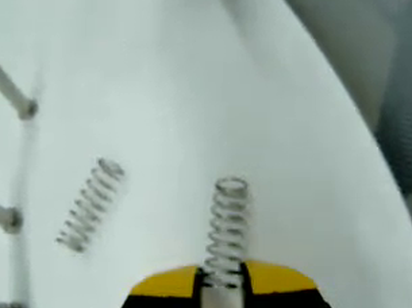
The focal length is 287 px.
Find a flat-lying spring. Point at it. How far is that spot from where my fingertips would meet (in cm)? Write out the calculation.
Where the fingertips would meet: at (222, 266), depth: about 11.6 cm
Flat-lying spring: at (229, 214), depth: about 13.4 cm
Forward = object depth - fingertip depth = 13.4 - 11.6 = 1.8 cm
Right of the fingertips: about 0.3 cm
Down from the fingertips: about -1.9 cm
Total distance = sqrt(forward^2 + right^2 + down^2) = sqrt(1.8^2 + 0.3^2 + (-1.9)^2) = 2.6 cm
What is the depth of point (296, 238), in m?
0.127
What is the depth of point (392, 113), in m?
0.173
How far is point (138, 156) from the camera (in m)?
0.156
